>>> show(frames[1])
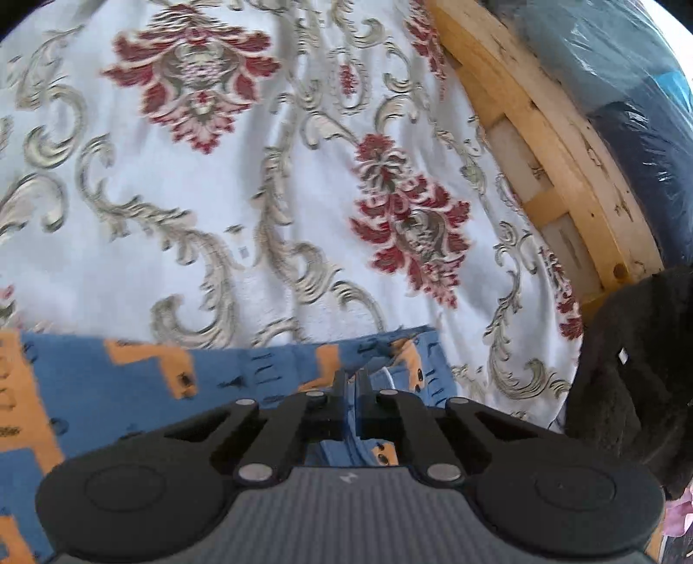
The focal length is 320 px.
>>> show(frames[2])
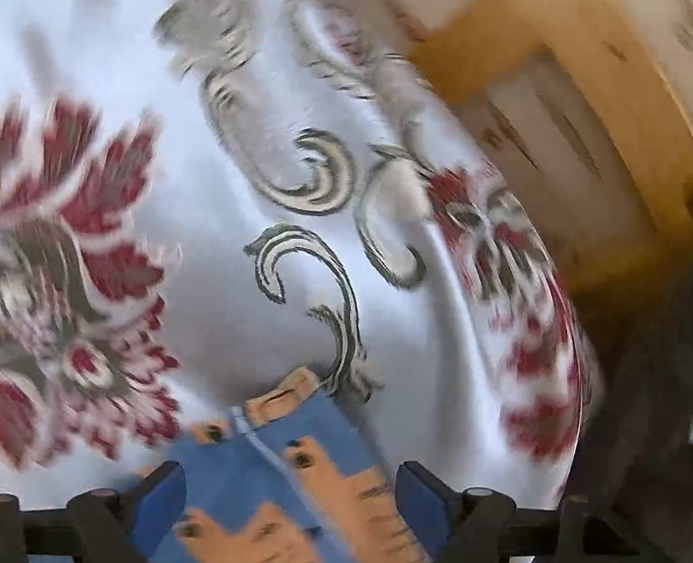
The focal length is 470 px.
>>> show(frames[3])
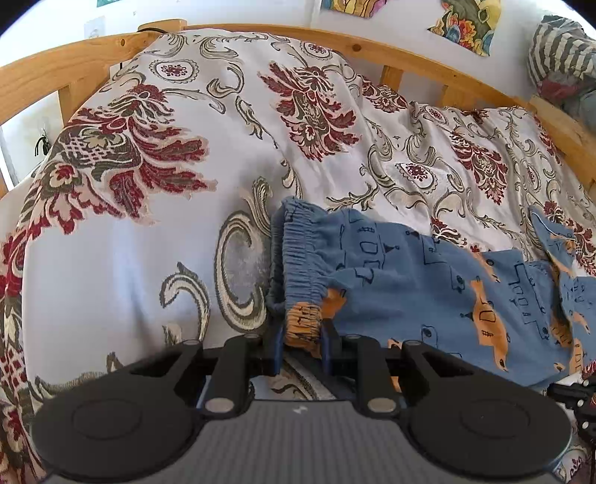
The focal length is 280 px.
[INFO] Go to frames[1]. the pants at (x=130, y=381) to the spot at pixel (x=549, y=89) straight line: 0.63 metres.
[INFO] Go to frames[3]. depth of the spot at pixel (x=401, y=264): 0.21 metres.
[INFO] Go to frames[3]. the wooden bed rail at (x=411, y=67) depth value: 0.52 metres.
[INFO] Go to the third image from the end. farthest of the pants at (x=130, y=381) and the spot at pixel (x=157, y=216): The spot at pixel (x=157, y=216).
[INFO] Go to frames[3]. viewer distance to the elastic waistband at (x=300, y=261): 0.17 metres.
